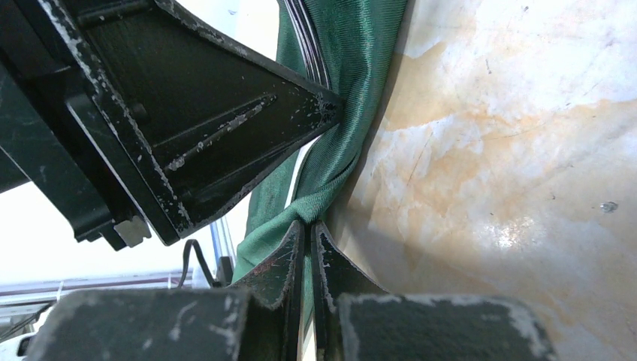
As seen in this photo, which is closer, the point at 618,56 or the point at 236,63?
the point at 618,56

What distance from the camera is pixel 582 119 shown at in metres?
0.067

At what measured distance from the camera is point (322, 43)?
5.36 inches

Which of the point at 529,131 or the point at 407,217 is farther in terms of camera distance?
the point at 407,217

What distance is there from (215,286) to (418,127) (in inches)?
12.75

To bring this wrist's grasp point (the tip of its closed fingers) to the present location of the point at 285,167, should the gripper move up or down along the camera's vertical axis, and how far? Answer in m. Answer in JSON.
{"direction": "up", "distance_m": 0.029}

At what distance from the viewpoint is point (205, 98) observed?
0.102 metres

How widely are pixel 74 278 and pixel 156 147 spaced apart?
63.5 cm

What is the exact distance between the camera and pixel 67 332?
0.031m

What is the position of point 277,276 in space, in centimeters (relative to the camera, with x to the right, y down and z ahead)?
(-1.1, 2.4, 8.4)

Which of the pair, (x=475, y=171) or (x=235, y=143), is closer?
(x=475, y=171)

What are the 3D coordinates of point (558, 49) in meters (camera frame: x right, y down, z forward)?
(0.053, -0.030, 0.072)

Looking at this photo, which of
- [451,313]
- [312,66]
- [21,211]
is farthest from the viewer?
[21,211]

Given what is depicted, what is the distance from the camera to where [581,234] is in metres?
0.067

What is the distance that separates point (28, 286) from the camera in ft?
1.775

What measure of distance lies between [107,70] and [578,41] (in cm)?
11.0

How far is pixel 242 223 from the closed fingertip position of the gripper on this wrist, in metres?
0.195

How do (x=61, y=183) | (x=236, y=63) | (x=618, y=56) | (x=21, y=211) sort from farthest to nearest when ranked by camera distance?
(x=21, y=211) > (x=236, y=63) > (x=61, y=183) > (x=618, y=56)

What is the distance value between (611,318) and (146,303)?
81 mm

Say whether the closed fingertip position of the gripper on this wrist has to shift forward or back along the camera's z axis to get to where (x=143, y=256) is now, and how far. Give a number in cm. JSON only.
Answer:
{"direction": "forward", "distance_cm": 45.3}

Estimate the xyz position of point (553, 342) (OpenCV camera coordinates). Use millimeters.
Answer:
(52, 35, 71)

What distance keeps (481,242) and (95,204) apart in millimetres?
106

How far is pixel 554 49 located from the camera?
0.237ft

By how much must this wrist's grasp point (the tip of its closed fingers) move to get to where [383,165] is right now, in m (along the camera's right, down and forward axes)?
(0.029, -0.027, -0.022)

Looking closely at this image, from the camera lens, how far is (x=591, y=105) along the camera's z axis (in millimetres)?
66

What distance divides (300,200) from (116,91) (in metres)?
0.090

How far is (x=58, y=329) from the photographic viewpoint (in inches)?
1.22
